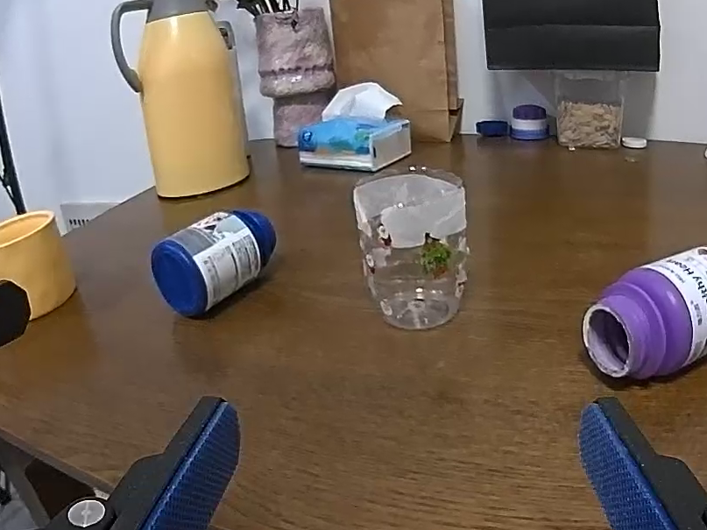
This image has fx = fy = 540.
Assuming the brown paper bag @ (391, 31) stays put, should the purple bottle be carried down or up in the picture to reach it?
Up
In terms of width, is the blue-lidded jar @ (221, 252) smaller than 3 centimeters? True or false?
False
In screen terms, is the brown paper bag @ (391, 31) up or down from the yellow mug?
Up
The brown paper bag @ (391, 31) is the goal: which vertical direction on screen gets the blue-lidded jar there?
Up
Direction check: does moving the yellow mug to the purple bottle mean going left or right in the image?
Right
The purple bottle is where the yellow mug needs to go. Does it have to move closer to the camera or farther from the camera?
Closer
Would a person carrying the blue-lidded jar over to the yellow mug have to move it toward the right or the left side of the photo?
Left
If the robot picked up the brown paper bag @ (391, 31) and set it down at the purple bottle, would the object move farther from the camera or closer to the camera?
Closer
